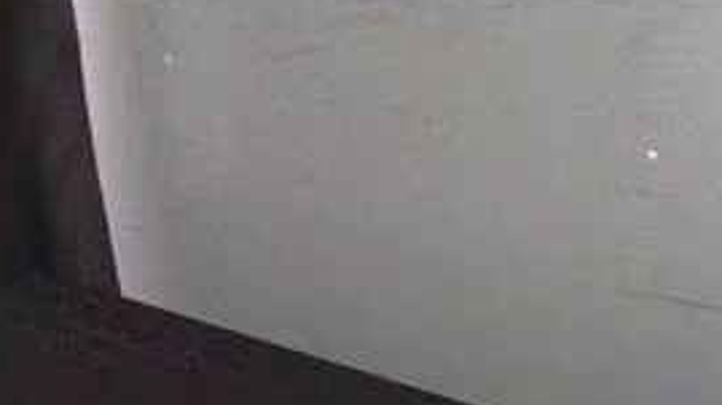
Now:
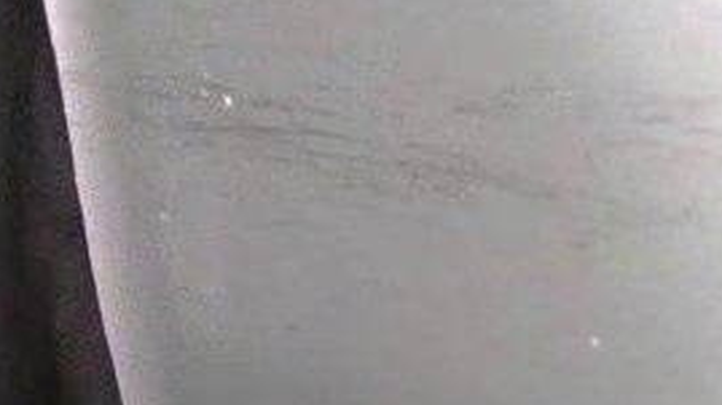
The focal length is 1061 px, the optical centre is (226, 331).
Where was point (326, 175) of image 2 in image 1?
out of view
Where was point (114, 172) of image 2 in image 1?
[115, 14]
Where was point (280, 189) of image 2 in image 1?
[298, 10]
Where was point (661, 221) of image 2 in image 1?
out of view
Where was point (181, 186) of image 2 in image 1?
[188, 21]
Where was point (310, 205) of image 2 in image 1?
[330, 26]
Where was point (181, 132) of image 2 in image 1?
out of view
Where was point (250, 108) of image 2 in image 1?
out of view
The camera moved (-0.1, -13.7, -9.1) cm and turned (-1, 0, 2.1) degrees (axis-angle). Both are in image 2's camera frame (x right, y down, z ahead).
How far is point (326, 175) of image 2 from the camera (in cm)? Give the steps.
Match in image 1: out of view, so can't triangulate
Estimated depth ≈ 83.6 cm
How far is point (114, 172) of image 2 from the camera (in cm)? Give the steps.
Match in image 1: (115, 14)
Lens distortion: small
With the camera's turn undone = (115, 14) rotated by (1, 0, -2.1) degrees = (102, -2)
Parallax in y = -2 - 172 = -174 px
Pixels from centre = -2 - 331 = -333 px
Depth = (focal length · move down - pixels from centre · move ahead) / parallax = (1061 · (-13.7) - (-333) · (-9.1)) / (-174) = (-14535.7 - 3030.3) / (-174) = -17566 / (-174) = 101.0 cm
